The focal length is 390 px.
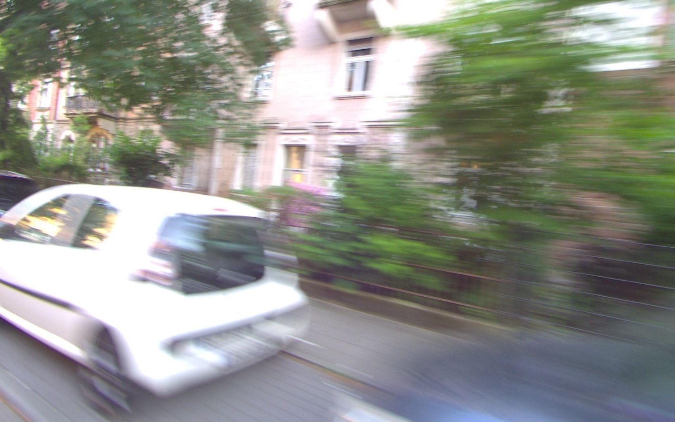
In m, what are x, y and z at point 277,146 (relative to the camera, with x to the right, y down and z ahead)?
(-2.25, -2.30, 14.45)

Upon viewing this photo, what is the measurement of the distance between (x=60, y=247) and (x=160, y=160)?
44.7ft

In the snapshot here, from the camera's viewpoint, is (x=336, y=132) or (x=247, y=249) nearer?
(x=247, y=249)

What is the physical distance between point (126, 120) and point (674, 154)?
864 inches

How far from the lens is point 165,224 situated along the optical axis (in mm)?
2692

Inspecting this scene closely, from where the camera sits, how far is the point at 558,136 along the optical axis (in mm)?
4513

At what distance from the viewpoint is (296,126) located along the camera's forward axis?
14005 mm

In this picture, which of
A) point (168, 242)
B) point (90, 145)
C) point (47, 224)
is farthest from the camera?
point (90, 145)

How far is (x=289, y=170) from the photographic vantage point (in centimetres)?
1437

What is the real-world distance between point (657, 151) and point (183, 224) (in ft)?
17.1

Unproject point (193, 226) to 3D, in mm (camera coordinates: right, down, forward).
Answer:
(-1199, 126, 3225)

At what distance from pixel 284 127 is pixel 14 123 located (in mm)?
8753

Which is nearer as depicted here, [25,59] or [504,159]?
[504,159]

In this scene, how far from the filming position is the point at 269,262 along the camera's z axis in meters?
3.44

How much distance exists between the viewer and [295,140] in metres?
14.0

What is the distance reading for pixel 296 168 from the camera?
14.2m

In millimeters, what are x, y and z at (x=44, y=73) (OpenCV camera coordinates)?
(-5179, -2337, 6946)

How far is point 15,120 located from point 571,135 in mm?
15527

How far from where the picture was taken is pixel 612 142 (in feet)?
16.8

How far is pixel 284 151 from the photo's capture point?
14.5m

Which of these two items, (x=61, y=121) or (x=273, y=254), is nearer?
(x=273, y=254)

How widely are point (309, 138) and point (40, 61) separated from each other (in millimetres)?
8120

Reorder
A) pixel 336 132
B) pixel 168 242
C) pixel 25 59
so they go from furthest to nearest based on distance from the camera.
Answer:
pixel 336 132 → pixel 25 59 → pixel 168 242
